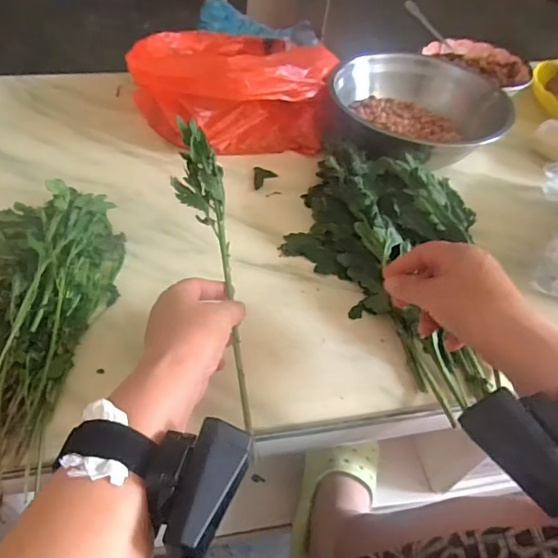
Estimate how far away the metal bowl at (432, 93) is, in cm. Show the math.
Opposite edges: (328, 82), (515, 121)
Physical size ≈ 26.9 cm
Size in the image = √((515 - 328)² + (121 - 82)²) = 191 px
Focal length ≈ 480 px
Distance from the camera = focal length · physical size / size in the image = 480 · 26.9 / 191 = 67.6 cm
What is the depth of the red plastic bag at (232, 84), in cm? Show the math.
Opposite edges: (127, 69), (325, 94)
Physical size ≈ 28.5 cm
Size in the image = √((325 - 127)² + (94 - 69)²) = 200 px
Distance from the camera = focal length · physical size / size in the image = 480 · 28.5 / 200 = 68.4 cm
